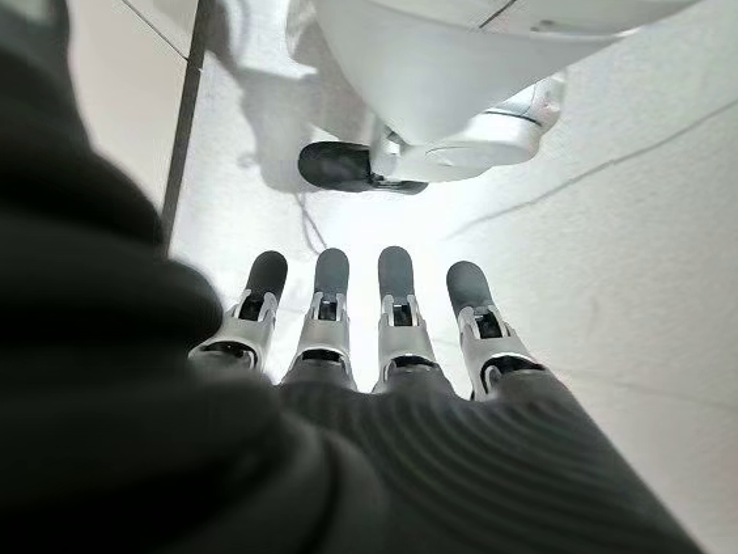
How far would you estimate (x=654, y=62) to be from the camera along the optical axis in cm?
51.7

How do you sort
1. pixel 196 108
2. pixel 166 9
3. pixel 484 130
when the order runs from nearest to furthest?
pixel 484 130, pixel 166 9, pixel 196 108

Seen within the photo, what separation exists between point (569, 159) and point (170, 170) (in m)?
0.497

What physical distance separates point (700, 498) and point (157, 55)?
2.872 ft

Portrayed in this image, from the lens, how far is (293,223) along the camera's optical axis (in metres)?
0.511

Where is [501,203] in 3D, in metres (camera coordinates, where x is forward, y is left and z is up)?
(0.526, -0.171, 0.096)

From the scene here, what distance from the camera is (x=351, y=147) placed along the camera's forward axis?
0.478 m

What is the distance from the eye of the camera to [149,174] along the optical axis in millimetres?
376

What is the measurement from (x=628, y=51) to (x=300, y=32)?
41.5 cm

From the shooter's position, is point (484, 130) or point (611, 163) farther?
point (611, 163)

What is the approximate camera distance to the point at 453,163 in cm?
29.5

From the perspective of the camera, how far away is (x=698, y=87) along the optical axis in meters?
0.523

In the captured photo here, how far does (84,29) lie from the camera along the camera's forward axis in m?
0.252

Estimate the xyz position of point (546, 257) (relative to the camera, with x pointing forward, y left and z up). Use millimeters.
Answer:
(538, -230, 26)

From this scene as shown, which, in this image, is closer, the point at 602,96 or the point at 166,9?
the point at 166,9

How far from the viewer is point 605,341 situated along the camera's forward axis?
0.556 m

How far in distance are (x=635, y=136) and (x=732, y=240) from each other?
18.7 cm

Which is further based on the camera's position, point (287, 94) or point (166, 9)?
point (287, 94)

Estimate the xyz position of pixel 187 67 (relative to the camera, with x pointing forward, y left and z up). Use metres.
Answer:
(0.406, 0.200, 0.232)

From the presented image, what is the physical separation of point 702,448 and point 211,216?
0.743 meters

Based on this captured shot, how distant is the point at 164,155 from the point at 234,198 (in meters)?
0.114

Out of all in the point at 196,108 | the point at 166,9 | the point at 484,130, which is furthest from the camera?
the point at 196,108

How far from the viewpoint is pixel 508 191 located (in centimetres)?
52.5
